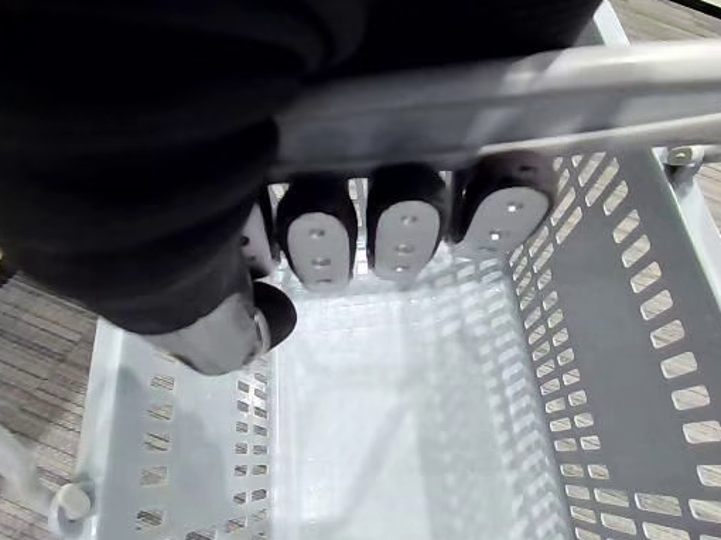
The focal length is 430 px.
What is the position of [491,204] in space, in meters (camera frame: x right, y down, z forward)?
(0.024, -0.012, 0.083)

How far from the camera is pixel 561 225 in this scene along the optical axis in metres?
0.275

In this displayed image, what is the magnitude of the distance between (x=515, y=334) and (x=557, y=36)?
321 mm

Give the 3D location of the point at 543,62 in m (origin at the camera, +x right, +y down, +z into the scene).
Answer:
(0.028, -0.032, 0.070)

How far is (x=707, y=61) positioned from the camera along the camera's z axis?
0.071m

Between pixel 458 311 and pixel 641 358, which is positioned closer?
pixel 641 358

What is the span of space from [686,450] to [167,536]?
0.718ft

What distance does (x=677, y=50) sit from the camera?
0.070 m

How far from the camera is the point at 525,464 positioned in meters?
0.323

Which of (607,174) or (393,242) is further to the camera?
(607,174)

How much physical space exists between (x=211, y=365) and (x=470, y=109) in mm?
73

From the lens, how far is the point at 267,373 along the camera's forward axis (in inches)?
13.25

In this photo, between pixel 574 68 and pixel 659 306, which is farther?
pixel 659 306

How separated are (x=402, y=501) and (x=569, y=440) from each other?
0.124 metres

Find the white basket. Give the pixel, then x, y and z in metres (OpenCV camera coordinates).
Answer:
(672, 402), at (0.131, 0.056, 0.190)

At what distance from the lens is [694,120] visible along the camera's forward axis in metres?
0.078

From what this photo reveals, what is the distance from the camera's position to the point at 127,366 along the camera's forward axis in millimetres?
163

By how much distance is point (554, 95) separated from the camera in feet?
0.233
